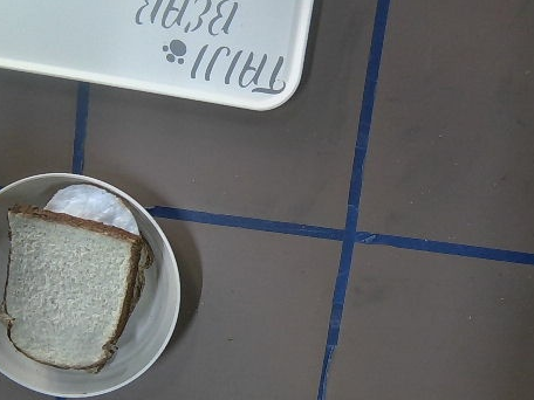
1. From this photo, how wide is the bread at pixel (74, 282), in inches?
4.5
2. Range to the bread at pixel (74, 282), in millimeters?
469
